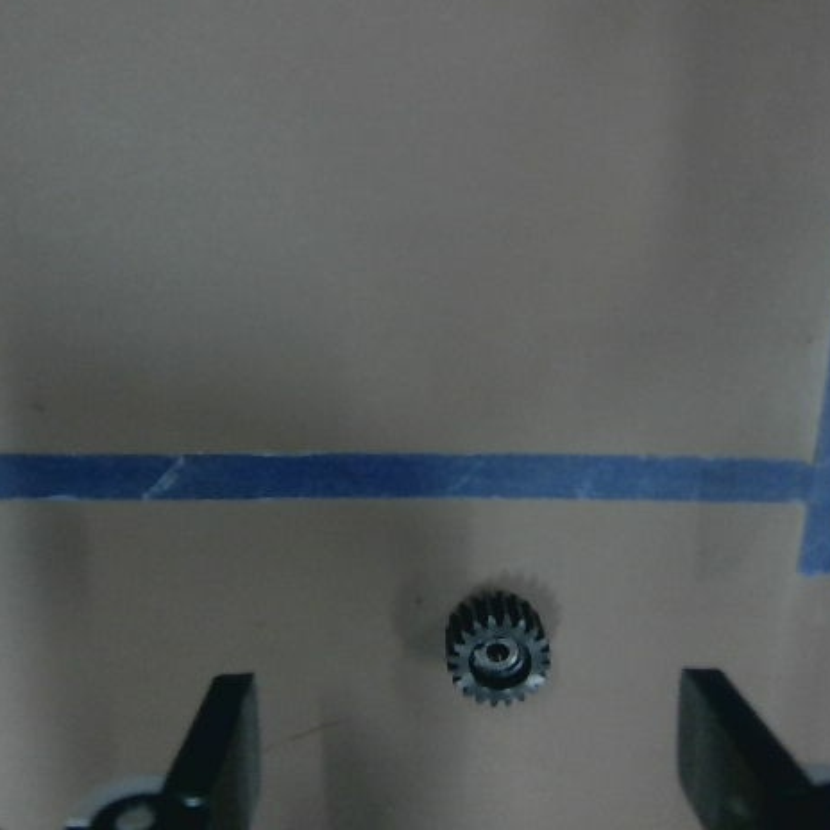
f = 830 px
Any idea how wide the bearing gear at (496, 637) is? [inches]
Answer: about 0.8 inches
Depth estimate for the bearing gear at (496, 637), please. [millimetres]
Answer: about 174 millimetres
